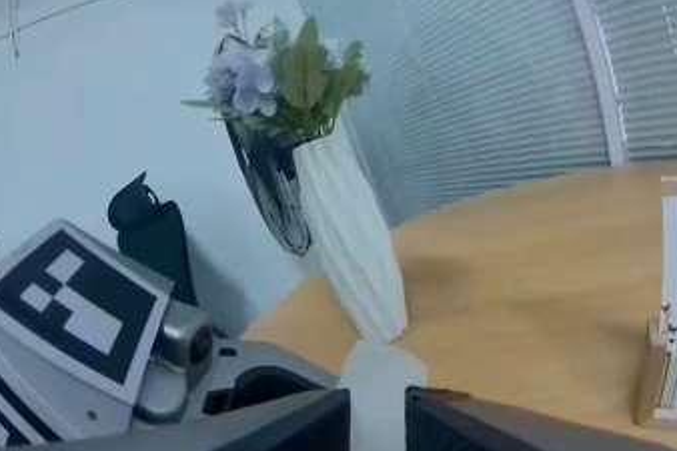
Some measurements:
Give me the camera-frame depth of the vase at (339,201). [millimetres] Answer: Close to 257 millimetres.
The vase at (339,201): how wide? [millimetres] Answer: Somewhere near 68 millimetres.
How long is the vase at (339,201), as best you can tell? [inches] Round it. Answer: About 8 inches, I think.
